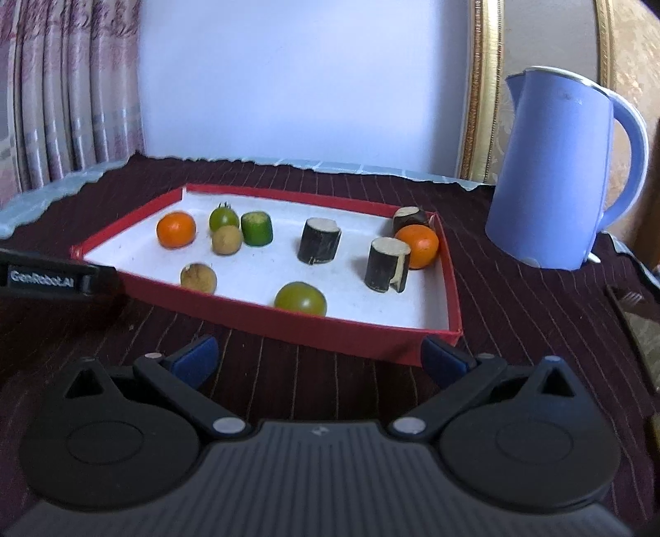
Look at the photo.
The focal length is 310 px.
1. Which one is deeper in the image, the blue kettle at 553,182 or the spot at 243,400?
blue kettle at 553,182
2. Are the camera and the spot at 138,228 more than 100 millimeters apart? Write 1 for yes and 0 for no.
1
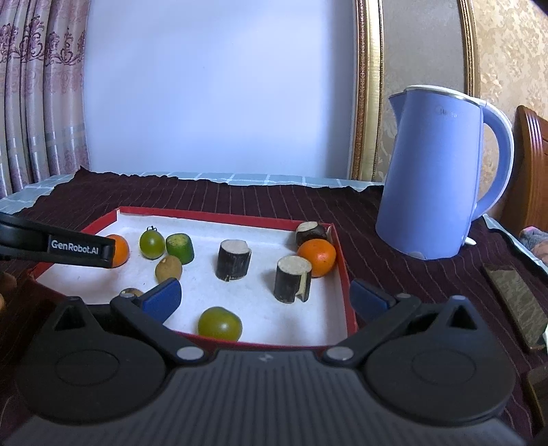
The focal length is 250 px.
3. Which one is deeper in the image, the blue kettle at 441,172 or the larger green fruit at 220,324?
blue kettle
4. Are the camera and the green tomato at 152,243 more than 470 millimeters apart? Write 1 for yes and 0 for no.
0
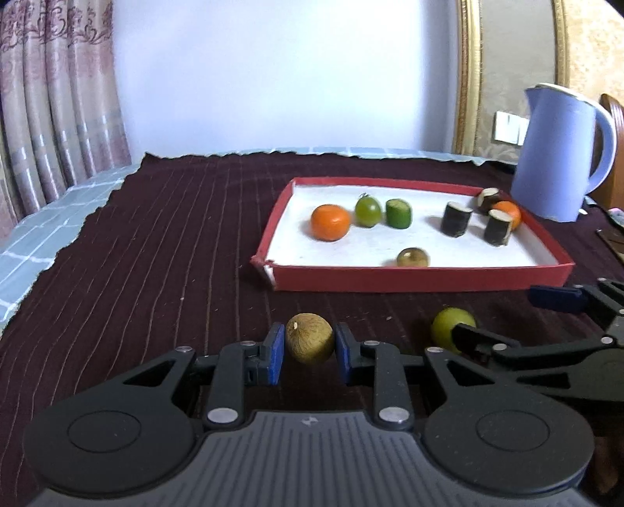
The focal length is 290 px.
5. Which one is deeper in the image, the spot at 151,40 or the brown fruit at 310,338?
spot at 151,40
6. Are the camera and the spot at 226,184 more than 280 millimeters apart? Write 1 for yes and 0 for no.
1
